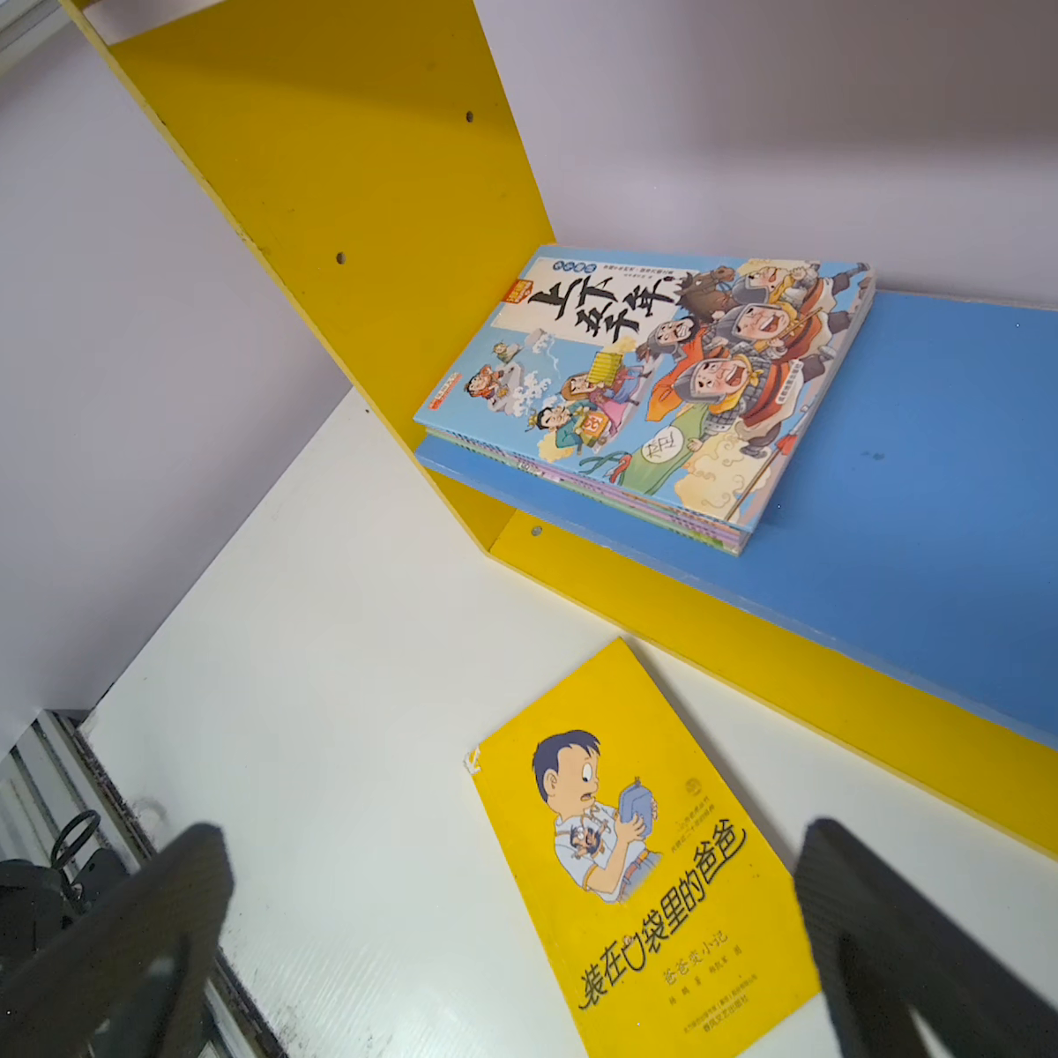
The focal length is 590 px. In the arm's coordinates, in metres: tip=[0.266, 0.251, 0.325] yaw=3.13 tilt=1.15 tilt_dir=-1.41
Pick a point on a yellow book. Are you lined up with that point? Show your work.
Yellow book: at (672, 927)
Where the gripper would land if it went straight down: (709, 970)
Error right in the image ≈ -0.017 m
Error up in the image ≈ 0.019 m
Image right, in the arm's axes = (cos(yaw), sin(yaw)) = (cos(3.13), sin(3.13)) = (-1.000, 0.012)
Image up, in the arm's axes = (-sin(yaw), cos(yaw)) = (-0.012, -1.000)
Move = error right × image right + error up × image up = -0.017 × (-1.000, 0.012) + 0.019 × (-0.012, -1.000) = (0.017, -0.019) m
Goal = tip + move = (0.266, 0.251) + (0.017, -0.019) = (0.283, 0.232) m
Distance to move = √(0.017² + (-0.019)²) = 0.025 m
Lined up (within 0.02 m)? 0.025 ≥ 0.02, so no
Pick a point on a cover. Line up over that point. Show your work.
Cover: at (642, 376)
Where the gripper would land if it went straight down: (709, 970)
Error right in the image ≈ 0.029 m (measured in the arm's xy plane; from this camera angle, the point appears left of the landing spot)
Error up in the image ≈ 0.258 m
Image right, in the arm's axes = (cos(yaw), sin(yaw)) = (cos(3.13), sin(3.13)) = (-1.000, 0.012)
Image up, in the arm's axes = (-sin(yaw), cos(yaw)) = (-0.012, -1.000)
Move = error right × image right + error up × image up = 0.029 × (-1.000, 0.012) + 0.258 × (-0.012, -1.000) = (-0.032, -0.258) m
Goal = tip + move = (0.266, 0.251) + (-0.032, -0.258) = (0.234, -0.007) m
Distance to move = √((-0.032)² + (-0.258)²) = 0.260 m
Lined up to begin with (within 0.02 m)? 0.260 ≥ 0.02, so no
